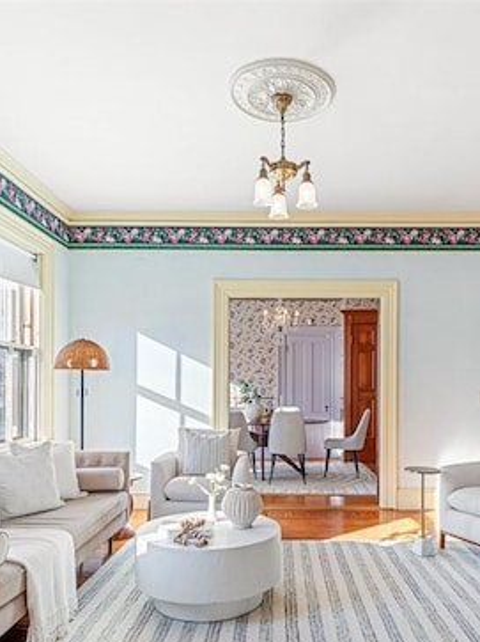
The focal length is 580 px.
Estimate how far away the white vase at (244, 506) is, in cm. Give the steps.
Opposite edges: (242, 484), (242, 529)
Physical span ≈ 24.2 cm
Span in pixels = 529 − 484 = 45 px
Distance = focal length × physical span / span in pixels = 580 × 24.2 / 45 = 311.9 cm
